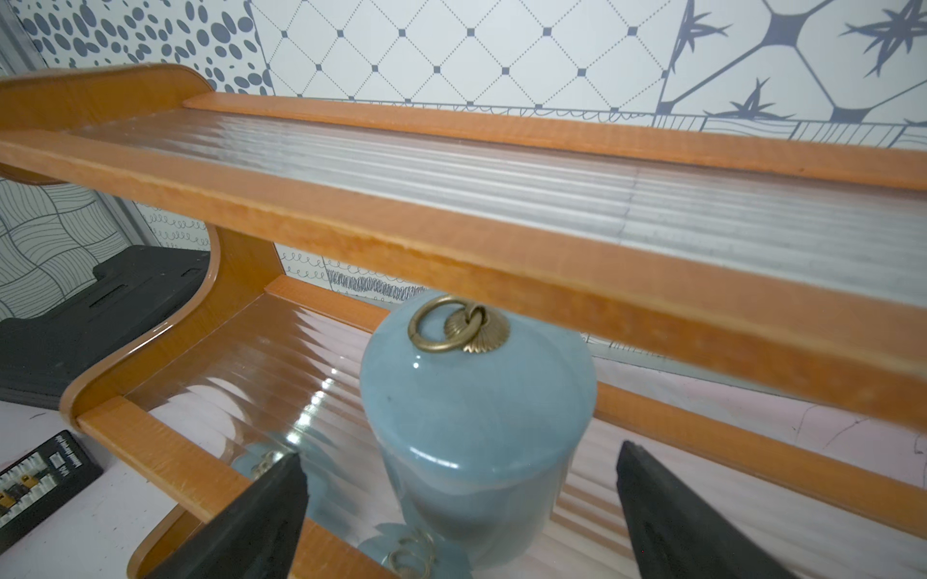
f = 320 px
how should u move the fingers to reach the blue canister (side, height, depth)
right: 6 mm, up: 17 mm and forward: 2 mm

